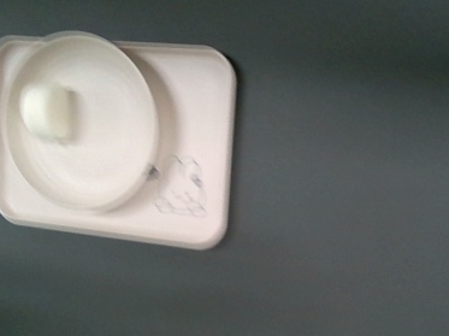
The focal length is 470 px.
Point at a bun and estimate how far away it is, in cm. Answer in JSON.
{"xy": [48, 108], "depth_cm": 51.4}
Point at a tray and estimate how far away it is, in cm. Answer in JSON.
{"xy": [200, 116], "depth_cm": 52.3}
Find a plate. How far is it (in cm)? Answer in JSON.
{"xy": [116, 141], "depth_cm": 54.5}
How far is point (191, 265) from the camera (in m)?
0.558
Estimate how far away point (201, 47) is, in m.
0.508
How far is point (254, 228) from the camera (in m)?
0.536
